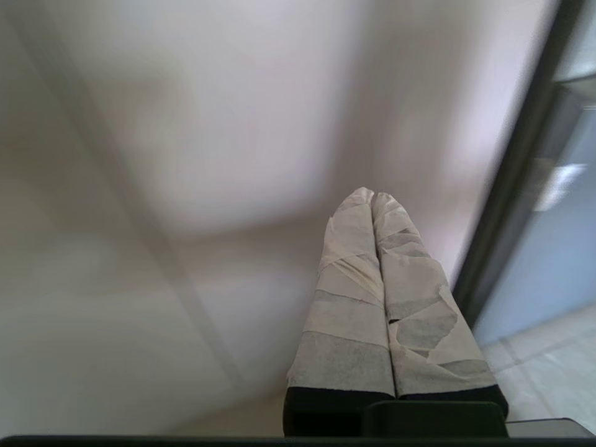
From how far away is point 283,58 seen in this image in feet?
1.360

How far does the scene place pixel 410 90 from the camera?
48.3 centimetres

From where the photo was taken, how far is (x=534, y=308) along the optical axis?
3.134ft

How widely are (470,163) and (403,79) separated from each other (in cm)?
21.7

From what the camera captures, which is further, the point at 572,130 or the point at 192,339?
the point at 192,339

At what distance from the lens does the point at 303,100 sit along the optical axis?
17.98 inches

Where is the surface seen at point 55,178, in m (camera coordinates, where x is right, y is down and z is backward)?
(-0.254, -0.047, -0.449)

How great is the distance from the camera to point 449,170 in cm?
60.8

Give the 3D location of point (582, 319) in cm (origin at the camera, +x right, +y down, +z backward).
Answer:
(80.3, 27.1, -105.8)

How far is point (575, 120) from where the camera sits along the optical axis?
50.3 cm

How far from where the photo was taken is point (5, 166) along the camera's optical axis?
0.425 m

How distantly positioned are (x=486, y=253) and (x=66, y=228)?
28.13 inches

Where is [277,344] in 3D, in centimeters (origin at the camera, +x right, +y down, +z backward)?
(-4.2, 26.2, -88.1)

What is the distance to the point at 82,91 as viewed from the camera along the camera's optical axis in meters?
0.390

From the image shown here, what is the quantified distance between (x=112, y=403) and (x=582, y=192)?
971 millimetres

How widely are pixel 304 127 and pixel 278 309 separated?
402 millimetres

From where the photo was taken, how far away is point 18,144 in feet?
1.351

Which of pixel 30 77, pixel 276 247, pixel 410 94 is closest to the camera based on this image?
pixel 30 77

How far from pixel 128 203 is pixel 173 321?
0.925 feet

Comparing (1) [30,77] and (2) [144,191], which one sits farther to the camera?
(2) [144,191]

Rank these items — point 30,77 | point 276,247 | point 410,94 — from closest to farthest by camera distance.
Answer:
point 30,77 → point 410,94 → point 276,247

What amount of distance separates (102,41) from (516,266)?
72.7 cm

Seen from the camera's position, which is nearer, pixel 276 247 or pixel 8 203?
pixel 8 203
